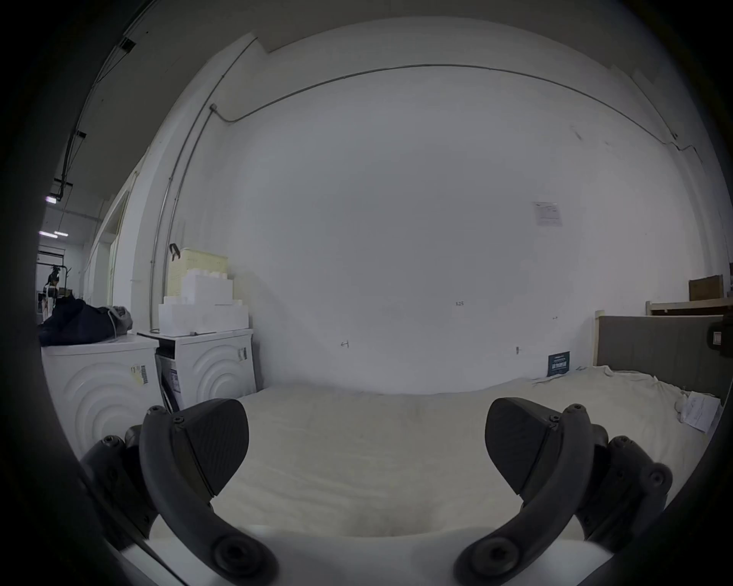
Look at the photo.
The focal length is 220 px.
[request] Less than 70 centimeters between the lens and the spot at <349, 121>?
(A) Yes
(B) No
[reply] (B) No
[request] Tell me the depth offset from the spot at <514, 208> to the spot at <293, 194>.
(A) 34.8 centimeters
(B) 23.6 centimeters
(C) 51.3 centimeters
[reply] (A) 34.8 centimeters
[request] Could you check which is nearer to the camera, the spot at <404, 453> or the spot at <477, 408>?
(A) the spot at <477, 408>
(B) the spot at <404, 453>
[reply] (B) the spot at <404, 453>
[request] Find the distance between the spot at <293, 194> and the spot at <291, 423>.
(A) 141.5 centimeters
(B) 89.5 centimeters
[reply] (A) 141.5 centimeters
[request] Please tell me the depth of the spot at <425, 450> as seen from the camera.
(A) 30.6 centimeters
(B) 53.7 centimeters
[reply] (B) 53.7 centimeters
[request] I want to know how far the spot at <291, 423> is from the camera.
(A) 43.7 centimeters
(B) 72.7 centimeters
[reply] (B) 72.7 centimeters
